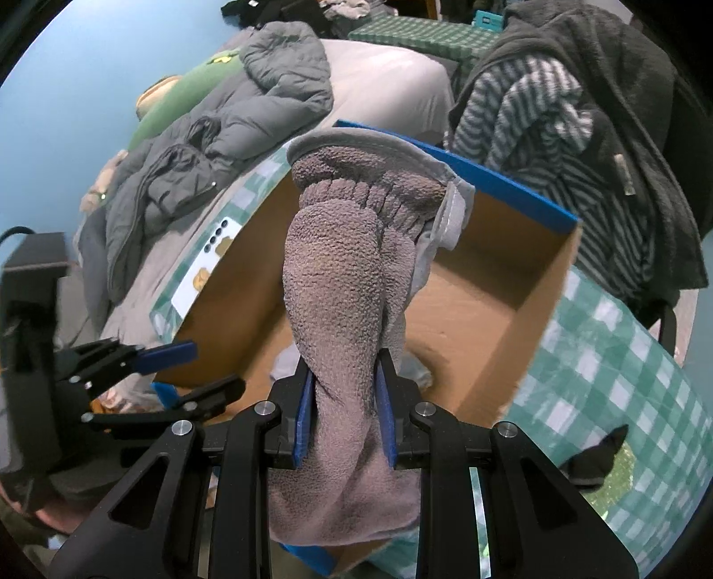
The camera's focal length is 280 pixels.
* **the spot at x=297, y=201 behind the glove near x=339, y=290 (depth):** 0.154 meters.
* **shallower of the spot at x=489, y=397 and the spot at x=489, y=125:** The spot at x=489, y=397.
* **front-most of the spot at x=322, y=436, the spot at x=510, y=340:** The spot at x=322, y=436.
